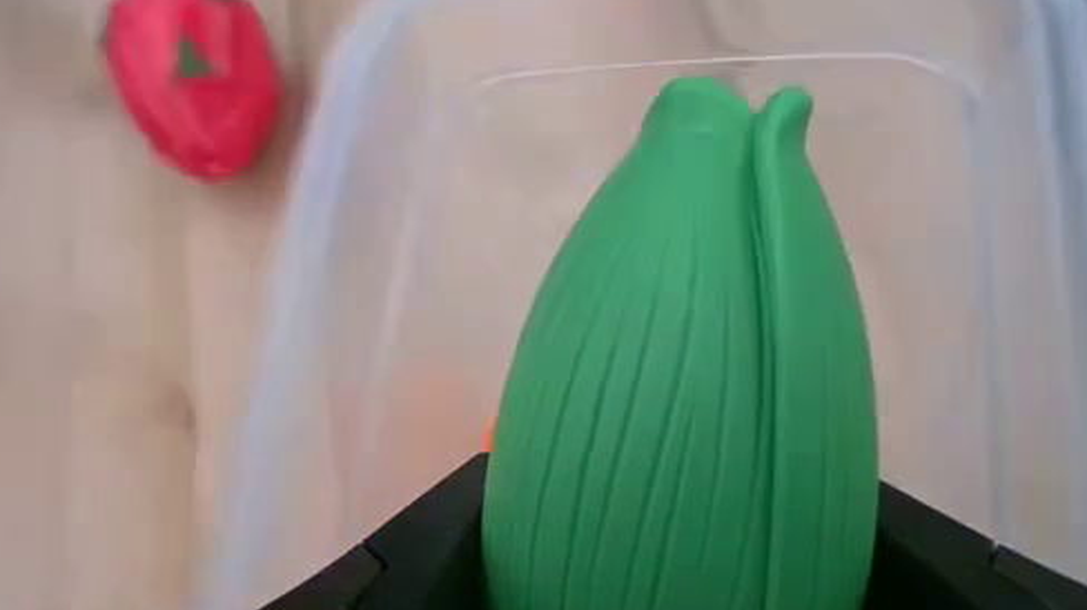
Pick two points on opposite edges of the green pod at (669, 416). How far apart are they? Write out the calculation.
True size: about 4.0 cm
Endpoints: (500, 416), (874, 416)
Apparent size = 874 - 500 = 374 px
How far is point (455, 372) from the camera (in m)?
0.20
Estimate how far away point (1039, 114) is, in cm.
18.3
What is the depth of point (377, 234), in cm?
22.0
